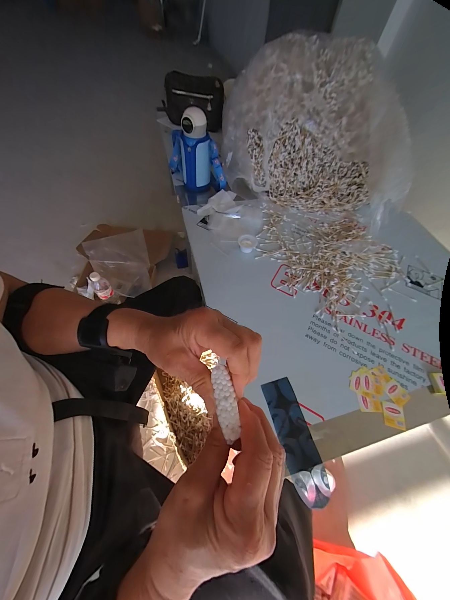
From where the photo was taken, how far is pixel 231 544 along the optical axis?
0.404ft

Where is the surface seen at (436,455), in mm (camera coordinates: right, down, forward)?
(761, 558, 761)

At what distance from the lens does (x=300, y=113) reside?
1.945 feet

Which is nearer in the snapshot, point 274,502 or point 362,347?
point 274,502

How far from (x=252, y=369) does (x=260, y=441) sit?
0.180ft

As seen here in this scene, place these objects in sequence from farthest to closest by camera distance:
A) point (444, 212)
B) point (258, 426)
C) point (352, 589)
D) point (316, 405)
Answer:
point (444, 212) → point (352, 589) → point (316, 405) → point (258, 426)

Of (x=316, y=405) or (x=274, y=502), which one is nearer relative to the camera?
(x=274, y=502)

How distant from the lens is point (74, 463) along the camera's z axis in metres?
0.236

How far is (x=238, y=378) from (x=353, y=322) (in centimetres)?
44.3

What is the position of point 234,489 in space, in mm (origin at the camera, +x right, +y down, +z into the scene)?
(6, 122, 136)

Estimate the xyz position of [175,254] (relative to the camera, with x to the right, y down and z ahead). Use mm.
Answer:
(-246, -227, 1060)

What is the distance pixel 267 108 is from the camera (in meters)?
0.591

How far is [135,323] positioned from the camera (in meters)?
0.224

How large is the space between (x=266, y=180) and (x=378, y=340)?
56.7 cm

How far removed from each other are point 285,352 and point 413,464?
2.506 ft

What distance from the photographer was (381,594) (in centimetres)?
53.0

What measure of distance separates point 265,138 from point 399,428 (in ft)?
2.521

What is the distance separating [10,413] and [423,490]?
111.9cm

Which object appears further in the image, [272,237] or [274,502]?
[272,237]

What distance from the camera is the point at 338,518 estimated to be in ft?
2.216

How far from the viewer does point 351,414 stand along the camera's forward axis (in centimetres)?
40.5

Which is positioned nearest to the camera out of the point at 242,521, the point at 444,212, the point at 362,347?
the point at 242,521

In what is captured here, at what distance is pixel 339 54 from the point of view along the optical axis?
22.37 inches
